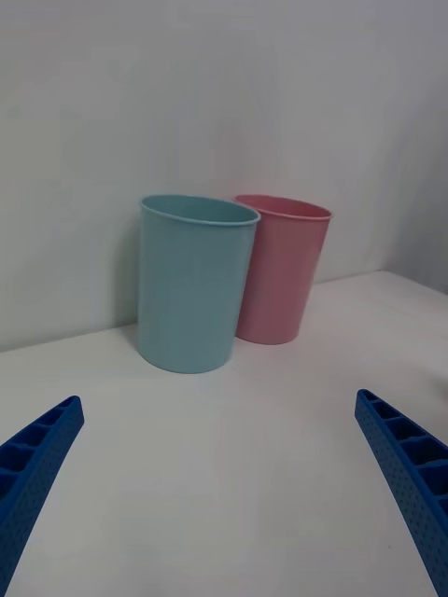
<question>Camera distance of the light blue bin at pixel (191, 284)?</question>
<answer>454 mm</answer>
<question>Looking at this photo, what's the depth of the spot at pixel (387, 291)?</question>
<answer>916 mm</answer>
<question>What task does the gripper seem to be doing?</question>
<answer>Approaching the containers, perhaps to pick one up</answer>
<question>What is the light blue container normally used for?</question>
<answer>It is normally used for holding small items or waste.</answer>
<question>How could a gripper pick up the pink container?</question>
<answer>Pinch its rim from above</answer>
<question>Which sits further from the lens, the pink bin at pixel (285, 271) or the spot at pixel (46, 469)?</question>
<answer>The pink bin at pixel (285, 271)</answer>
